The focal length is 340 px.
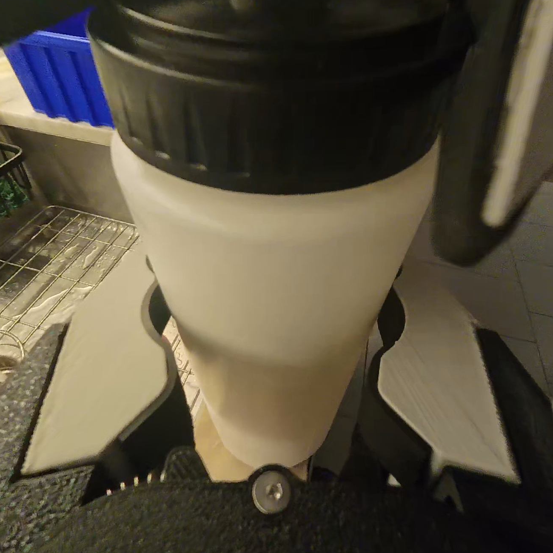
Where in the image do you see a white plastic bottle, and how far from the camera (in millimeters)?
(275, 261), 62 millimeters

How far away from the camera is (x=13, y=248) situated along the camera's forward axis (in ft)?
1.690

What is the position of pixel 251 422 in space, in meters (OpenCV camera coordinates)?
(-0.009, 0.050, 0.118)

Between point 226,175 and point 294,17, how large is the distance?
2.2 cm

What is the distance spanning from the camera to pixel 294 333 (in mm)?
79

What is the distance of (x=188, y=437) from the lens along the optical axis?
81mm

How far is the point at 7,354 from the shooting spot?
420 millimetres

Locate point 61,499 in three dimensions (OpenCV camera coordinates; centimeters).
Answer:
(-3.4, 3.5, 5.5)

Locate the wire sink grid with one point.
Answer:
[15, 284]

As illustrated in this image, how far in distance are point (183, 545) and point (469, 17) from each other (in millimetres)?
87

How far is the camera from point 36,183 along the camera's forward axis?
54.1 centimetres

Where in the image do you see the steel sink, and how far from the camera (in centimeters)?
(68,147), 47.3 centimeters

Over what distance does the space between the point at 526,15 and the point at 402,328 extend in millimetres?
68

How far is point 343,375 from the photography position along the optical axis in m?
0.110

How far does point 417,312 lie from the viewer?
0.305ft

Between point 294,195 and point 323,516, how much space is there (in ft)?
0.158

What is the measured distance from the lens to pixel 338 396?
0.122 meters
